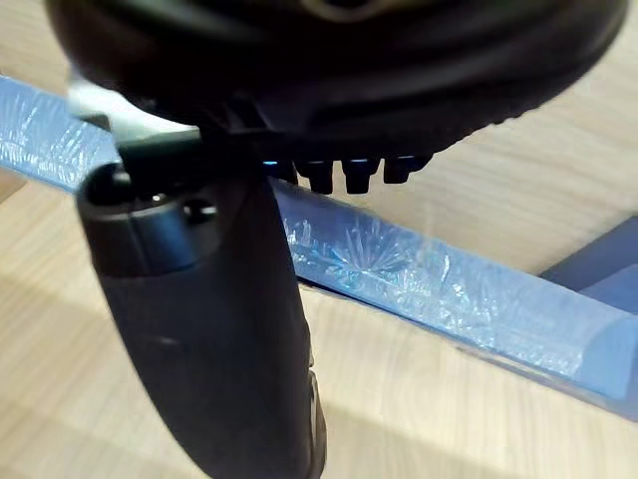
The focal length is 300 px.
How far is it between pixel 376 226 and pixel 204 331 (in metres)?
0.07

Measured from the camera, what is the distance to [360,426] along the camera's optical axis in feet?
0.85

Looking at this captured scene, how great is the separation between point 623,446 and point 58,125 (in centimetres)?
50.5

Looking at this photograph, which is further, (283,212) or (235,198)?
(283,212)

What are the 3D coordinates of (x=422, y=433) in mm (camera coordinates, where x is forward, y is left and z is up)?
(266, -85, -168)

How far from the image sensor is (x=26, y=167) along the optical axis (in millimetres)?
97

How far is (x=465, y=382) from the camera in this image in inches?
11.67

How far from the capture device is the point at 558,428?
29.2 cm

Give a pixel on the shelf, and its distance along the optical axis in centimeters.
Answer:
[478, 420], 28.1 centimeters

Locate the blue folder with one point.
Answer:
[449, 289]

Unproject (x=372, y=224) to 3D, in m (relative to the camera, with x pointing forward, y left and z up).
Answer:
(0.103, -0.016, 0.007)

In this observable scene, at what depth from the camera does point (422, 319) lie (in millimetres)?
104

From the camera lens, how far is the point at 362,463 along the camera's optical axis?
0.801 feet

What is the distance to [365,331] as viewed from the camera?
30.1 cm

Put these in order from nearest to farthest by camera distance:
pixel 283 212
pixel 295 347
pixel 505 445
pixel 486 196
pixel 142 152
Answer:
pixel 142 152 < pixel 295 347 < pixel 283 212 < pixel 486 196 < pixel 505 445

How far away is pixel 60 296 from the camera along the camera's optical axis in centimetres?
26.0

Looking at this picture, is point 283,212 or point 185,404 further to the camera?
point 283,212

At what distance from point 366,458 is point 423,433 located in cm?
5.7

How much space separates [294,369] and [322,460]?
0.07m
